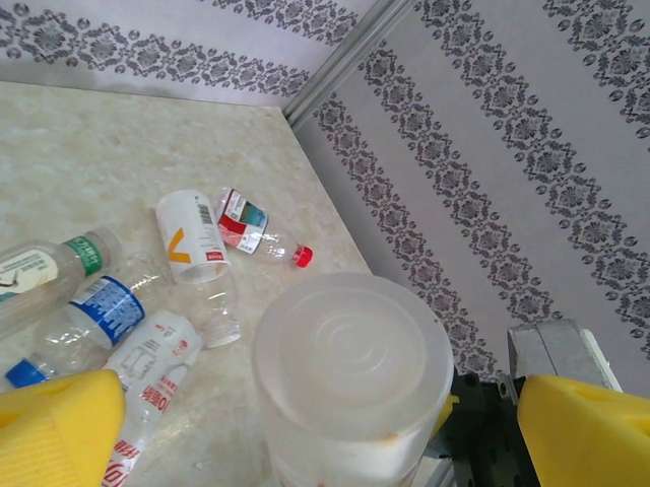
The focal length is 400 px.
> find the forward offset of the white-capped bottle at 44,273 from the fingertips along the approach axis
22.4 centimeters.
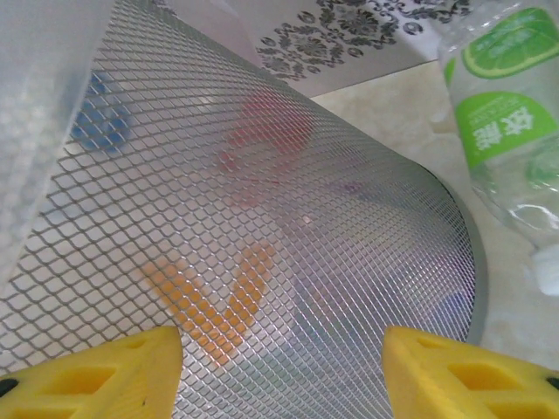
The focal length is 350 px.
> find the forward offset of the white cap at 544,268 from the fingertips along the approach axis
8.0 centimeters.
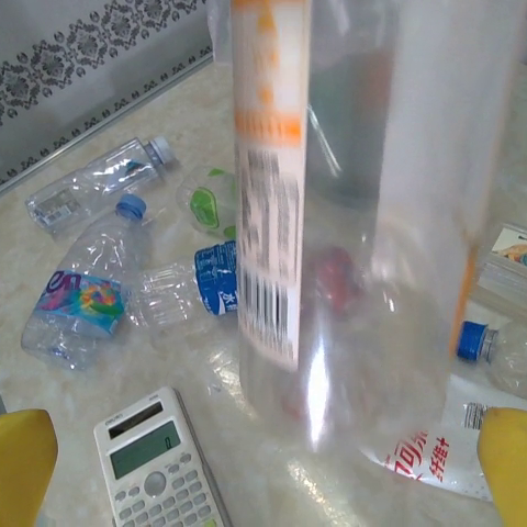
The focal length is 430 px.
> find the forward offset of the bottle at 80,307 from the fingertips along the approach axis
28.0 centimeters.
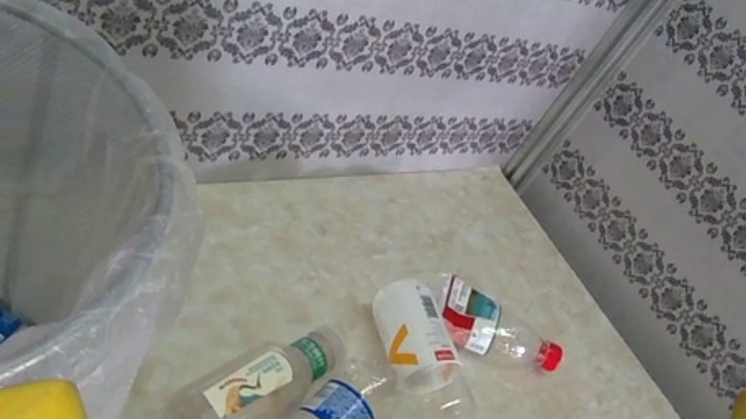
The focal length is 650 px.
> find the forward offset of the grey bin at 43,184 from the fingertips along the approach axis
31.2 centimeters.
